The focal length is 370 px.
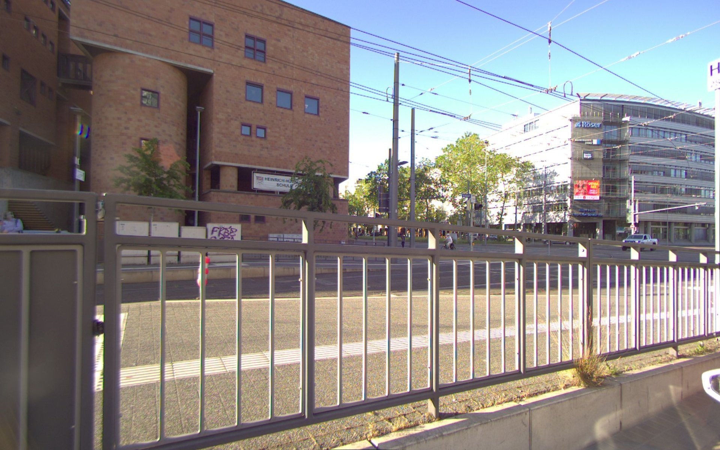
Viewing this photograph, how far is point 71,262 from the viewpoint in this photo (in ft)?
36.7

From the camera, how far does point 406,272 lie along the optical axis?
12.4m

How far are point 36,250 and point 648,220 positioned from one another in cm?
8591

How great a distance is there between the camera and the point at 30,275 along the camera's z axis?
858 cm

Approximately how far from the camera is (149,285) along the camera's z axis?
30.0ft

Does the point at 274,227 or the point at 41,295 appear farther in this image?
the point at 274,227

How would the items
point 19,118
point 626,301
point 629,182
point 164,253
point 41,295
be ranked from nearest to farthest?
1. point 626,301
2. point 41,295
3. point 164,253
4. point 19,118
5. point 629,182

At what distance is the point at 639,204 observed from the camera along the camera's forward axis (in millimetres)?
66450

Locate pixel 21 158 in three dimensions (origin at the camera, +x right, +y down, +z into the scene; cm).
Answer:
(-2727, -533, 2953)

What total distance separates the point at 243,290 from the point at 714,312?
784cm

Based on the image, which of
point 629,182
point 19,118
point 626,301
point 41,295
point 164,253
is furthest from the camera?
point 629,182

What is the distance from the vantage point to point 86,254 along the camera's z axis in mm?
11593

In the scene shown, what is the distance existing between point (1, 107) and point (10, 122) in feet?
3.72

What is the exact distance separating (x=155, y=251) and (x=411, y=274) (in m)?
8.49

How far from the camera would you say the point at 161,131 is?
86.0 feet

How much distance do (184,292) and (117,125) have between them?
22659 mm

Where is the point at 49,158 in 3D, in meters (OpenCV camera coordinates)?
(-28.29, -5.99, 33.35)

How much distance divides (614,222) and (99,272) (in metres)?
79.5

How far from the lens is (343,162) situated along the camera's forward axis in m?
34.4

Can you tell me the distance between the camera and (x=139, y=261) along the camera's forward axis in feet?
39.4

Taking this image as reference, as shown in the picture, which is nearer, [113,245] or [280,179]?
[113,245]

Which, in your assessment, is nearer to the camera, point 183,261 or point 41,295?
point 41,295

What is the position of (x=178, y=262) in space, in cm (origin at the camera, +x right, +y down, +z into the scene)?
(-597, 108, 1198)
